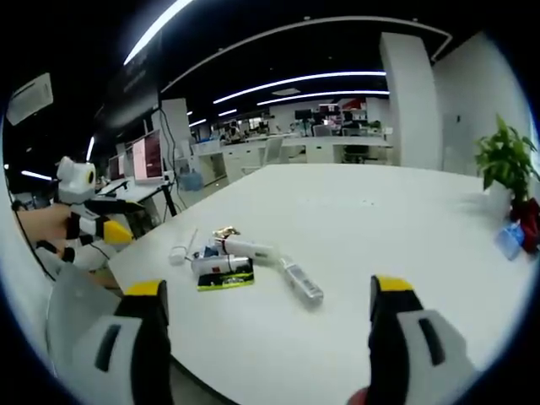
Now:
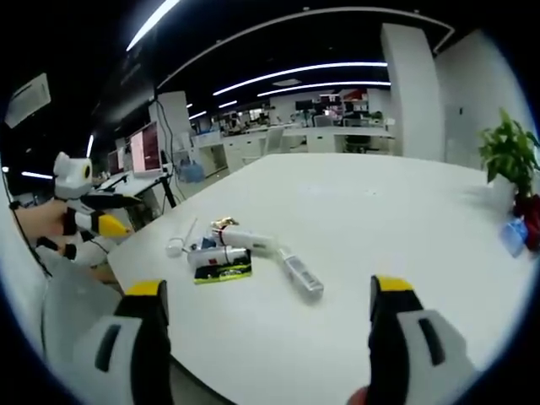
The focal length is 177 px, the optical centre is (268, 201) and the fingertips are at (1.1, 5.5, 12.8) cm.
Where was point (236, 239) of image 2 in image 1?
[239, 248]
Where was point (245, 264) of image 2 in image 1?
[248, 272]
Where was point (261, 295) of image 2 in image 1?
[263, 302]
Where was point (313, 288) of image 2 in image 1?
[313, 295]
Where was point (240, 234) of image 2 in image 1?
[243, 244]
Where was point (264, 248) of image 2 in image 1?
[265, 257]
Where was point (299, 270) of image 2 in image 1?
[300, 279]
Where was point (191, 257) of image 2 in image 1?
[195, 265]
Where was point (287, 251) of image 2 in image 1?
[288, 260]
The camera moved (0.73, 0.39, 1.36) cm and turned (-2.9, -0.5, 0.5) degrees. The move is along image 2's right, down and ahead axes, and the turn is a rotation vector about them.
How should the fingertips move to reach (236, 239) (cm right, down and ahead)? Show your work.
Match in image 1: (239, 248)
Lens distortion: small
Corrected for the turn = (239, 248) rotated by (2.9, 0.5, -0.5) degrees = (241, 239)
Parallax in x = 241 - 236 = 5 px, too small to triangulate
Depth by eye ≈ 36.3 cm
Right of the camera = (x - centre x) · depth / focal length = (236 - 268) · 36.3 / 177 = -6.6 cm
Down from the camera = (y - centre y) · depth / focal length = (239 - 201) · 36.3 / 177 = 7.8 cm
Offset = (right, down, depth) - fingertips = (-6.6, 7.8, 36.3) - (1.1, 5.5, 12.8) = (-7.7, 2.3, 23.5) cm
Between the fingers? no
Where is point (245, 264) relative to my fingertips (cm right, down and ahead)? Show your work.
Match in image 1: (248, 272)
Lens distortion: small
Corrected for the turn = (248, 272) rotated by (2.9, 0.5, -0.5) degrees = (250, 262)
Parallax in x = 250 - 245 = 5 px, too small to triangulate
Depth by eye ≈ 32.6 cm
Right of the camera ≈ -4.3 cm
Down from the camera ≈ 12.2 cm
Offset = (right, down, depth) - fingertips = (-4.3, 12.2, 32.6) - (1.1, 5.5, 12.8) = (-5.4, 6.7, 19.8) cm
Between the fingers? no
